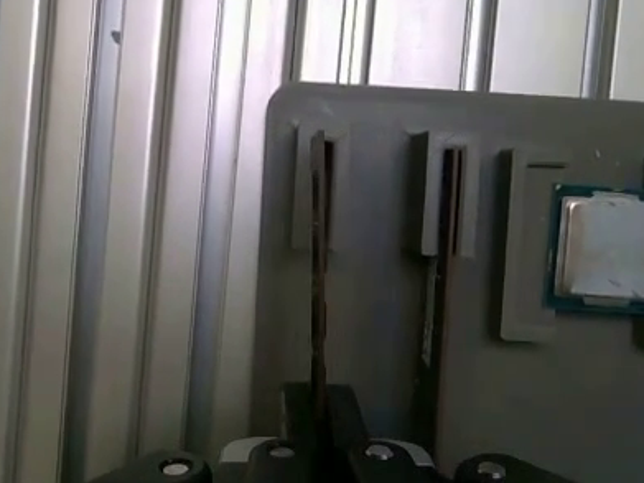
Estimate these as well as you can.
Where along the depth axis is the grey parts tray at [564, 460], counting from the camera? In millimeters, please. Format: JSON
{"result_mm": 215}
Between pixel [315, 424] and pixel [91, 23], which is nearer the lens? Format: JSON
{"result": "pixel [315, 424]"}
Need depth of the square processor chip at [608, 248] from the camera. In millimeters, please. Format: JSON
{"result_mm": 198}
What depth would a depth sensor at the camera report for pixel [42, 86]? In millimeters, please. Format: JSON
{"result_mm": 198}
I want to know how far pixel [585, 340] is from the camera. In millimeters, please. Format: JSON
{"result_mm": 213}
